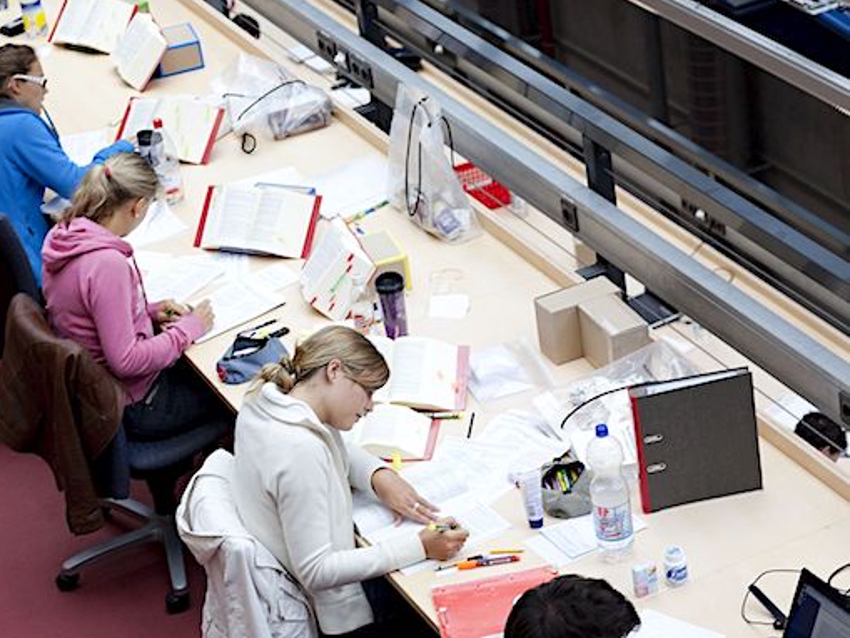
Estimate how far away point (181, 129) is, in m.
5.191
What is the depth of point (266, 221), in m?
4.641
